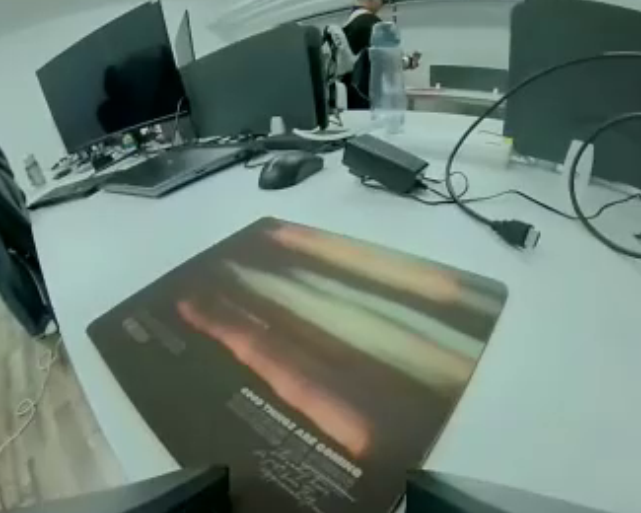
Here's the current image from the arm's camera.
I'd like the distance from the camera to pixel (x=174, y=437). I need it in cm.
11.1
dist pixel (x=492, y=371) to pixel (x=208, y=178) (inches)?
20.2
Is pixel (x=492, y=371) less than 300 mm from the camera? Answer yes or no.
Yes.
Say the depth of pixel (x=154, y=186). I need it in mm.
455
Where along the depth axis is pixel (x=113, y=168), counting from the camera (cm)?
92.9
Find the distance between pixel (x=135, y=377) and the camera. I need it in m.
0.144
